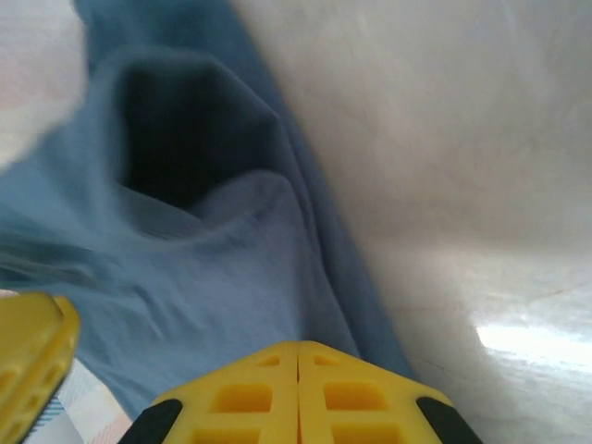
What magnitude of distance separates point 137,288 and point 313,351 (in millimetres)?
109

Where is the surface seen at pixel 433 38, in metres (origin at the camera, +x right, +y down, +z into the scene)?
(0.031, -0.041, 0.079)

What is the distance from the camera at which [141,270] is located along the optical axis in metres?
0.15

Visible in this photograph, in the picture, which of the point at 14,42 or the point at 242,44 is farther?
the point at 14,42

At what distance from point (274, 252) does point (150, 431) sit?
2.38 inches

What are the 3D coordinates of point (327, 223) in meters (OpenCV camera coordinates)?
(0.011, 0.000, 0.110)

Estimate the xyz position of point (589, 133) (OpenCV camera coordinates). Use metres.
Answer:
(0.058, -0.018, 0.071)

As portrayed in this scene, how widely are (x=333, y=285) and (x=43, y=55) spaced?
18.2 cm

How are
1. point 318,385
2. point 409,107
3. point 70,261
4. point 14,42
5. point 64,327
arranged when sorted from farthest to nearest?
point 14,42, point 70,261, point 64,327, point 409,107, point 318,385

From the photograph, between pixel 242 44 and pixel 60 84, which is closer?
pixel 242 44

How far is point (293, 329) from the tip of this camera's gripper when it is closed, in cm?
2.0

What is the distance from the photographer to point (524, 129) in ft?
0.25

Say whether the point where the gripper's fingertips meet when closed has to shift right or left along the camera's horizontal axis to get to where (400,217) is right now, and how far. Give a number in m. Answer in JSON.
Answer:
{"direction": "right", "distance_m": 0.029}

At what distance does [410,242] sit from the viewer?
0.10m

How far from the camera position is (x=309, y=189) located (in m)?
0.11

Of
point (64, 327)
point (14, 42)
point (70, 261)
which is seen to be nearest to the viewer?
point (64, 327)

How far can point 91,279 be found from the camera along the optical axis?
6.85 inches

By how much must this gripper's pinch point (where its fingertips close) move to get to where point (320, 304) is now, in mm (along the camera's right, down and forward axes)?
(7, -11, 16)

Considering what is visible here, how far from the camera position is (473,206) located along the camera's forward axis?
0.09m

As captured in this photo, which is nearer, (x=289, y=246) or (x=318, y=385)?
(x=318, y=385)

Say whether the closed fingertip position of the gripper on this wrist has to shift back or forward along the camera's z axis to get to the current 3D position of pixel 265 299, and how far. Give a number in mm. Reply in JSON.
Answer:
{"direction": "forward", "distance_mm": 26}

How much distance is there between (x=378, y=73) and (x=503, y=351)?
82 mm

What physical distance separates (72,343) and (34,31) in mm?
149

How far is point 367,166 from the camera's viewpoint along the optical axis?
101mm

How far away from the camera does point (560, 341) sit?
9.0 cm

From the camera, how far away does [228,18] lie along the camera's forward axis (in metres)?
0.10
